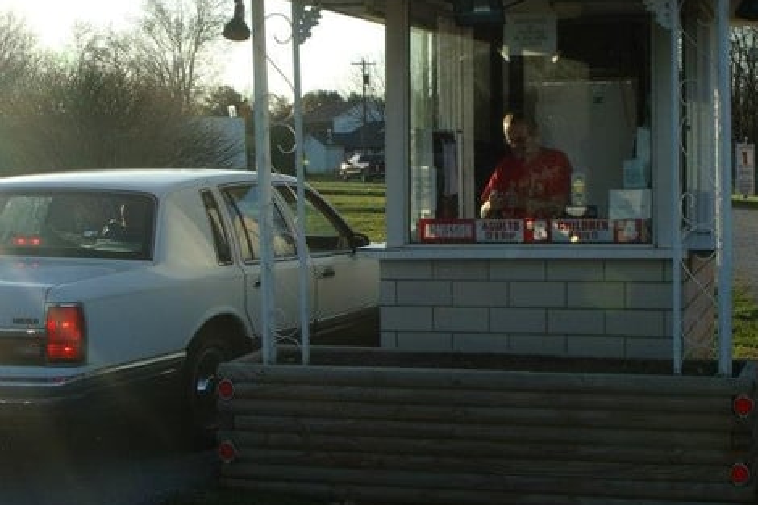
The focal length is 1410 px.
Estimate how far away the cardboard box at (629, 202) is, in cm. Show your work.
Endpoints: (608, 204), (650, 204)
Physical span ≈ 23.0 cm
Span in the image = 650 - 608 = 42 px
Depth = focal length × physical span / span in the image = 1410 × 23.0 / 42 = 772.1 cm
